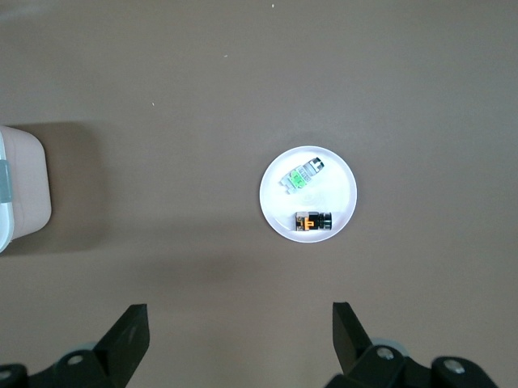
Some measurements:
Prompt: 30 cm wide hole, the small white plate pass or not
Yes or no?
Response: Yes

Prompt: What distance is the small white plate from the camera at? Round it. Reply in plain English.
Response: 61 cm, roughly.

